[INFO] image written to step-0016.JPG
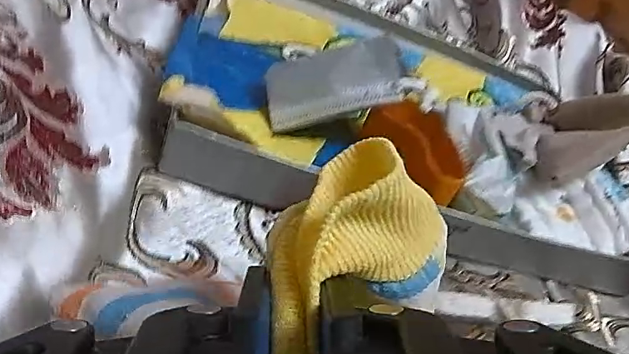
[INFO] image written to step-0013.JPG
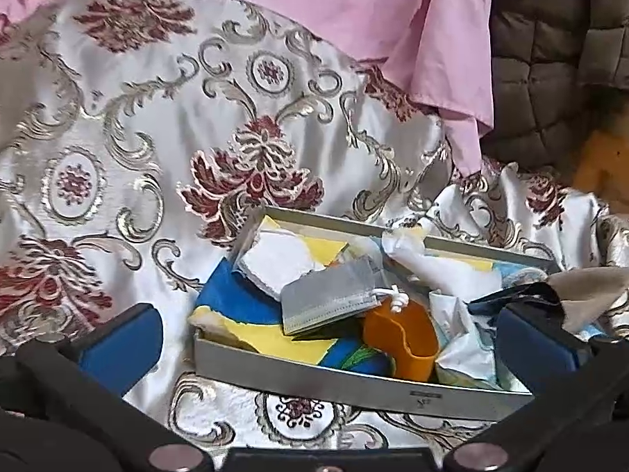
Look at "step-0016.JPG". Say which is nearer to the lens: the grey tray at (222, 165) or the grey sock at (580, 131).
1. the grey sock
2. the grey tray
2

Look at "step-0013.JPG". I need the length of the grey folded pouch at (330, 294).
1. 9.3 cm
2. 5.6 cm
1

